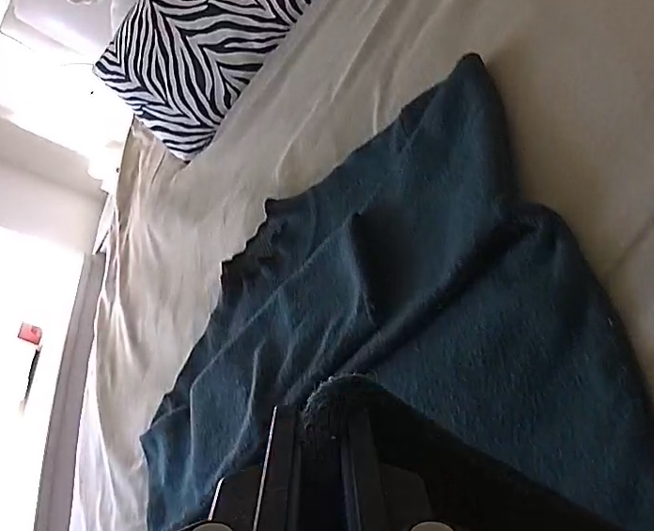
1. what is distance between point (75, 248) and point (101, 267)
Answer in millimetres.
382 millimetres
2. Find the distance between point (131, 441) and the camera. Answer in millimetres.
728 millimetres
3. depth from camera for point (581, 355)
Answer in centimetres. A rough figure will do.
25 centimetres
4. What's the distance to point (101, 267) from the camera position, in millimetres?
2185 millimetres
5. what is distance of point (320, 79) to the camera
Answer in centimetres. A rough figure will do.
65 centimetres
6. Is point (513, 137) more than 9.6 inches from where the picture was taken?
yes
